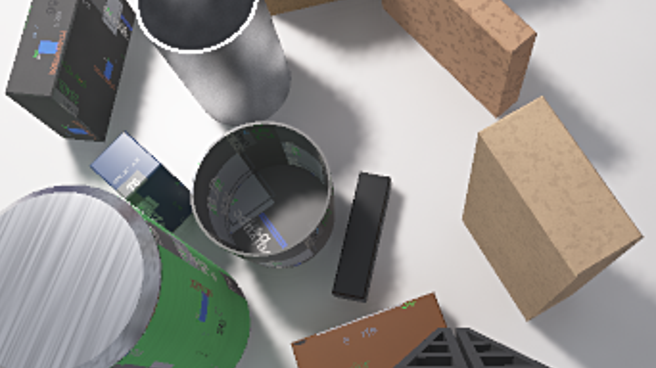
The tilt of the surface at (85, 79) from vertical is 0 deg.
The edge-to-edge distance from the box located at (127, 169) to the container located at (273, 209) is 0.4 in.
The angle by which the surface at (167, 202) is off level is 90 deg.
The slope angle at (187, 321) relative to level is 90 deg.
